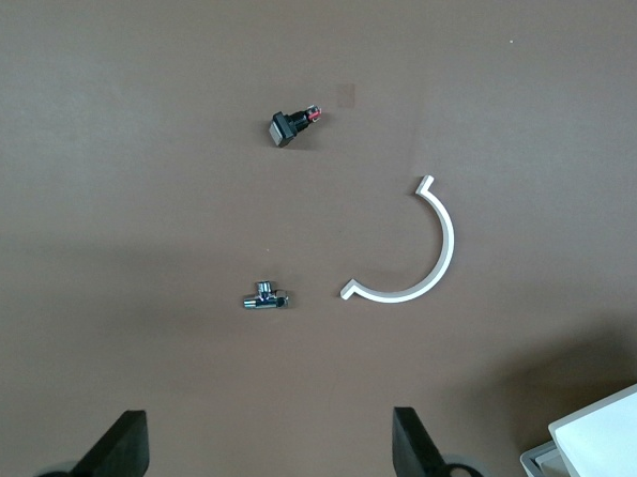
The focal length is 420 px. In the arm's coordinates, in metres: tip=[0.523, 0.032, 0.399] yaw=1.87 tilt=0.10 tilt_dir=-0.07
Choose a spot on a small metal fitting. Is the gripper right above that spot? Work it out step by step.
Small metal fitting: pixel (268, 298)
Spot straight below the gripper: (301, 253)
Error right in the image: about -0.046 m
Error up in the image: about -0.059 m
Image right, in the arm's axes = (cos(yaw), sin(yaw)) = (cos(1.87), sin(1.87)) = (-0.295, 0.956)
Image up, in the arm's axes = (-sin(yaw), cos(yaw)) = (-0.956, -0.295)
Move = error right * image right + error up * image up = -0.046 * (-0.295, 0.956) + (-0.059) * (-0.956, -0.295) = (0.070, -0.027) m
Target = tip + move = (0.523, 0.032) + (0.070, -0.027) = (0.593, 0.005) m
Length of the move = sqrt(0.070^2 + (-0.027)^2) = 0.075 m
Lined up (within 0.02 m)? 0.075 >= 0.02, so no
